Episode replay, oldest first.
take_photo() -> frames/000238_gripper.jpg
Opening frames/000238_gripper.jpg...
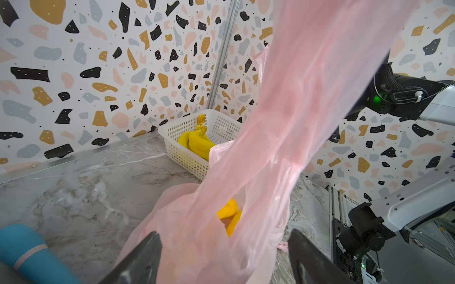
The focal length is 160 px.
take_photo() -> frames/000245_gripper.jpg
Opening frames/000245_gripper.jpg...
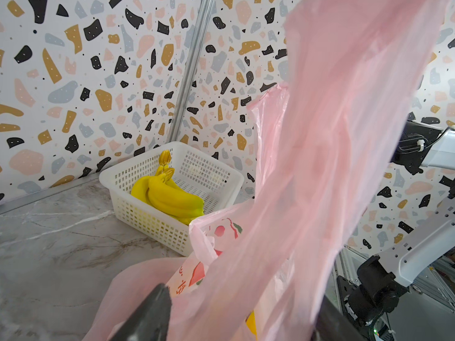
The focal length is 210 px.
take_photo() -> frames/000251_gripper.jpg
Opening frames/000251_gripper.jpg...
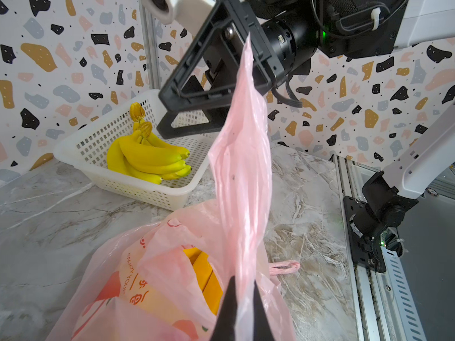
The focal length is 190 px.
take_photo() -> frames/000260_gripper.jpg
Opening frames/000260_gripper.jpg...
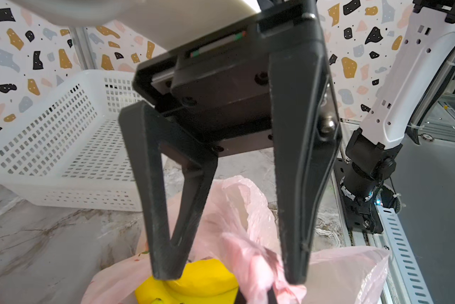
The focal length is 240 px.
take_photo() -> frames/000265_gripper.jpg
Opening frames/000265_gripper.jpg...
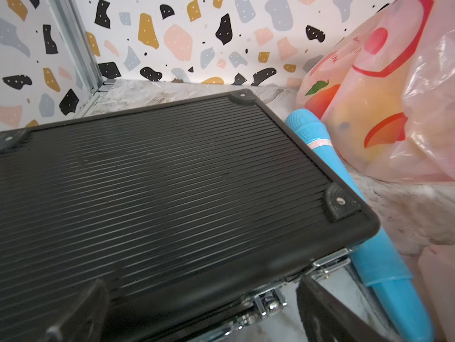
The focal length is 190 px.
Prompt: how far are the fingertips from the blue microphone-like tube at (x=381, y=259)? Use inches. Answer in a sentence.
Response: The distance separating the blue microphone-like tube at (x=381, y=259) from the fingertips is 6.0 in.

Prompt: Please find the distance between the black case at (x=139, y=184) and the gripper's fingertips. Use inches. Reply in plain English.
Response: Distance from the fingertips to the black case at (x=139, y=184): 3.5 in.

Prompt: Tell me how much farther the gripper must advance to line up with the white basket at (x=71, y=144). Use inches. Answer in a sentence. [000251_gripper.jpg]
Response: Measured along the approach axis, the fingertips are short of the white basket at (x=71, y=144) by 11.3 in.

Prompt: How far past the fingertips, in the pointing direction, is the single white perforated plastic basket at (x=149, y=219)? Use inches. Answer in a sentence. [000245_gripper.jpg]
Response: Counting only the direction the gripper points, the single white perforated plastic basket at (x=149, y=219) is ahead of the jaw tips by 10.8 in.

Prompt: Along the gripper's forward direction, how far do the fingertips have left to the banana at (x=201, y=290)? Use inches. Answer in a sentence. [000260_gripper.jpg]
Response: The axial distance from the jaws to the banana at (x=201, y=290) is 4.8 in.

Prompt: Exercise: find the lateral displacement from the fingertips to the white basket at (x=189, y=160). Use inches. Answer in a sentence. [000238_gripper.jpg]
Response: Measured left/right from the fingertips, the white basket at (x=189, y=160) sits 4.1 in left.

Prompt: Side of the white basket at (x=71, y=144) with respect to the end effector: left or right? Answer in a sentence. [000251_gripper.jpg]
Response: Relative to the gripper, the white basket at (x=71, y=144) is on the left.

